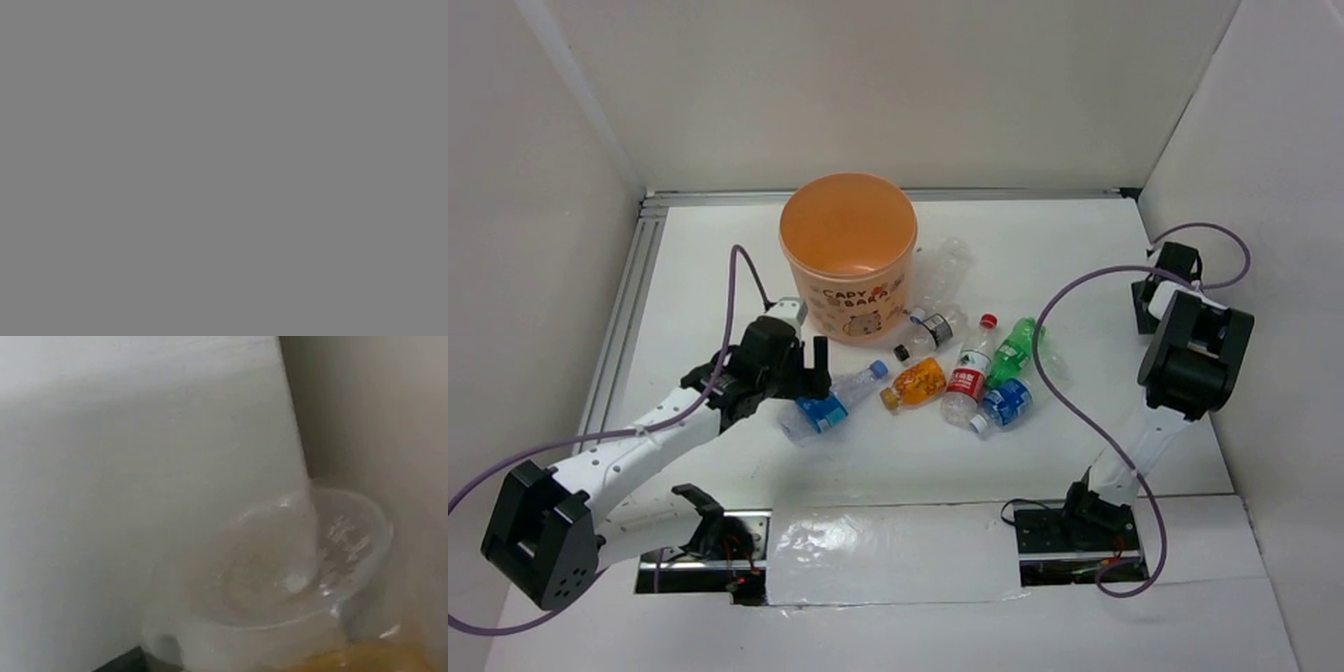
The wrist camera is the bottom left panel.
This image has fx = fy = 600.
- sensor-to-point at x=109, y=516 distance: 137 mm
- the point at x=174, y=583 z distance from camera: 143 mm
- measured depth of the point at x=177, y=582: 142 mm
